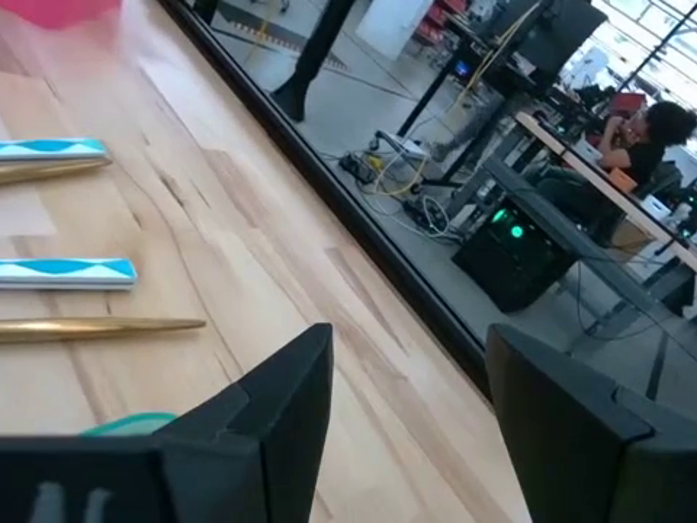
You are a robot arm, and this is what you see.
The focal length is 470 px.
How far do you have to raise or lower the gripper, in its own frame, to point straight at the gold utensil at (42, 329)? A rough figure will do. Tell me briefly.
It's 4 centimeters down.
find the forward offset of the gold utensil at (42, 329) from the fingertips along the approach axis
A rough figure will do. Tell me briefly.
That'd be 8 centimeters.
